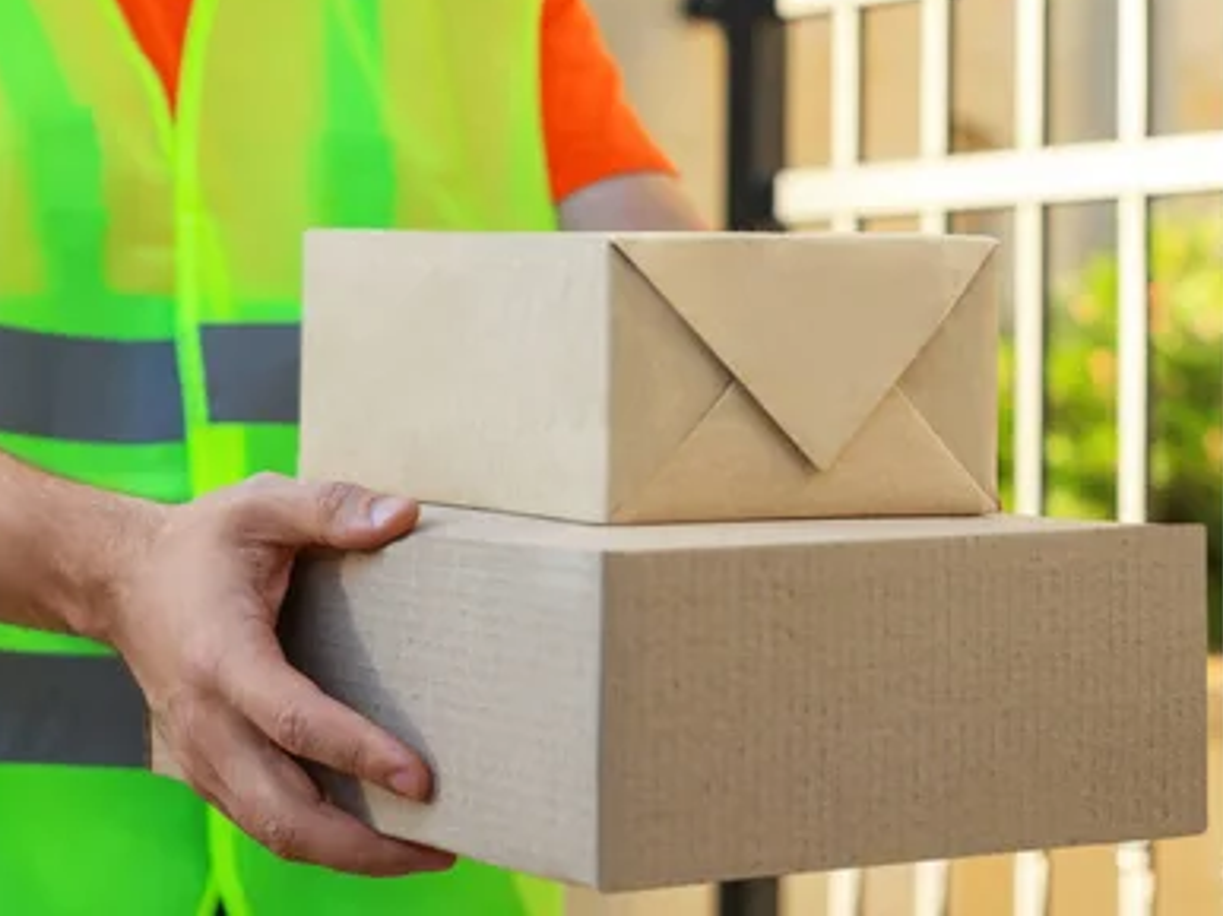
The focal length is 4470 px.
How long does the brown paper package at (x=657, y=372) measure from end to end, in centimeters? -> roughly 23.6 cm
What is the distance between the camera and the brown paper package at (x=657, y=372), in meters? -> roughly 1.504 m
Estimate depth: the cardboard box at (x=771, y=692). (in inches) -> roughly 57.4 in
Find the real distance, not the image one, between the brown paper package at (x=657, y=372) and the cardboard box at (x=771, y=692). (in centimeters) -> roughly 12.0 cm
